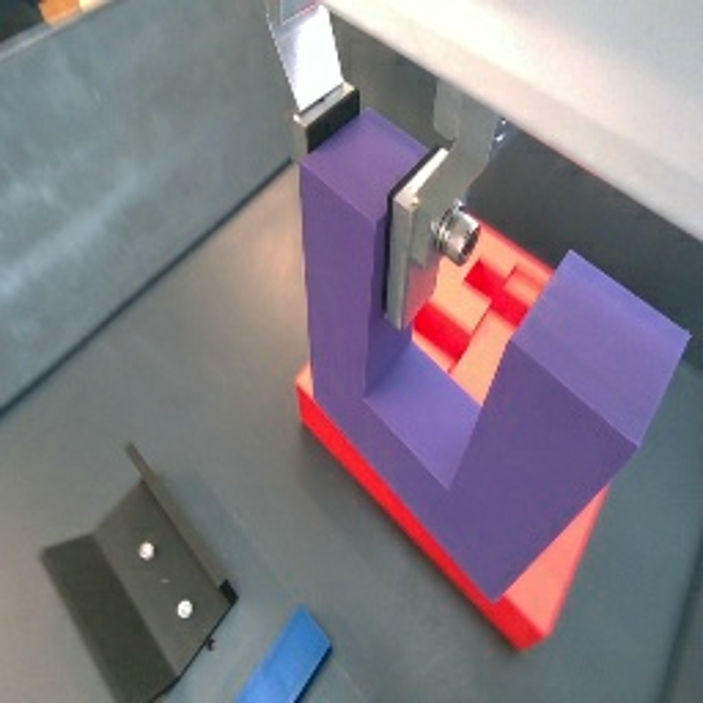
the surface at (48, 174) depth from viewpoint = 43.0 centimetres
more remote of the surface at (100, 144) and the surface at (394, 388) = The surface at (100, 144)
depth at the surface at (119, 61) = 46.6 centimetres
